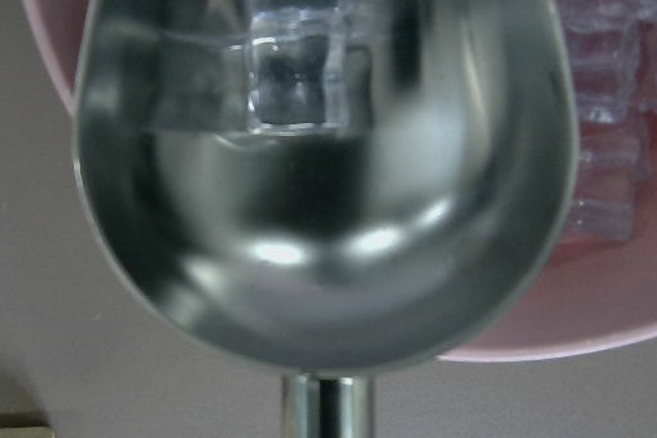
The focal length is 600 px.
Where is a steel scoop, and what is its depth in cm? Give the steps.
Pixel: (332, 236)
Edges: (106, 250), (548, 250)
Span in pixels = 548 - 106 = 442 px
Real span: about 9.1 cm
Depth = focal length * real span / span in pixels = 600 * 9.1 / 442 = 12.4 cm
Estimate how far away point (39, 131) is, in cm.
22.4
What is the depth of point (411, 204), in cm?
13.1
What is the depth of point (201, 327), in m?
0.120
